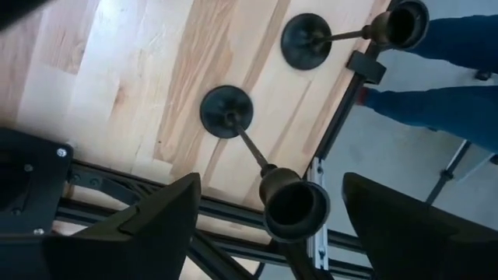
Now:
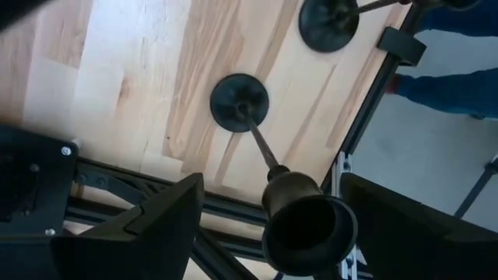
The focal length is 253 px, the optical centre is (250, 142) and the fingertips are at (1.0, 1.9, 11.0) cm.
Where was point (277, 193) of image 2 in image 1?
[271, 183]
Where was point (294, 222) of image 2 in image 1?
[286, 203]
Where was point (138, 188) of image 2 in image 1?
[131, 189]
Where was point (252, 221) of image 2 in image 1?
[236, 220]
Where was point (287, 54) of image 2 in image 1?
[270, 70]
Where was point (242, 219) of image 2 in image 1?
[227, 219]
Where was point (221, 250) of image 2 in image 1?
[217, 249]
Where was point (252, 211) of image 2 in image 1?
[236, 211]
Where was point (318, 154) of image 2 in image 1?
[295, 159]
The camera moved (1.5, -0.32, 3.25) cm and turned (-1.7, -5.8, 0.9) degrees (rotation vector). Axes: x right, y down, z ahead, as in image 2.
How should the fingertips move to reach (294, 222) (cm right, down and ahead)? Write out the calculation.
Match in image 1: (286, 203)
Lens distortion: small
With the camera's turn undone = (286, 203) rotated by (1.7, 5.8, -0.9) degrees = (313, 195)
Shift in y = 195 - 222 = -27 px
Pixels from centre = 195 - 142 = 53 px
Depth = (focal length · move down - pixels from centre · move ahead) / shift = (253 · (-0.32) - 53 · 3.25) / (-27) = (-80.96 - 172.25) / (-27) = -253.21 / (-27) = 9.4 cm
Right of the camera = (x - centre x) · depth / focal length = (294 - 250) · 9.4 / 253 = 1.6 cm
Down from the camera = (y - centre y) · depth / focal length = (222 - 142) · 9.4 / 253 = 3.0 cm
Offset = (right, down, depth) - fingertips = (1.6, 3.0, 9.4) - (1.0, 1.9, 11.0) = (0.6, 1.1, -1.6) cm
Between the fingers? yes
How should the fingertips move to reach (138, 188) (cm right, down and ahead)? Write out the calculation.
Match in image 1: (131, 189)
Lens distortion: small
With the camera's turn undone = (131, 189) rotated by (1.7, 5.8, -0.9) degrees = (162, 181)
Shift in x = 162 - 138 = 24 px
Pixels from centre = 162 - 250 = -88 px
Depth = (focal length · move right - pixels from centre · move ahead) / shift = (253 · 1.5 - (-88) · 3.25) / 24 = (379.5 - (-286)) / 24 = 665.5 / 24 = 27.7 cm
Right of the camera = (x - centre x) · depth / focal length = (138 - 250) · 27.7 / 253 = -12.3 cm
Down from the camera = (y - centre y) · depth / focal length = (188 - 142) · 27.7 / 253 = 5.0 cm
Offset = (right, down, depth) - fingertips = (-12.3, 5.0, 27.7) - (1.0, 1.9, 11.0) = (-13.3, 3.1, 16.7) cm
Between the fingers? no
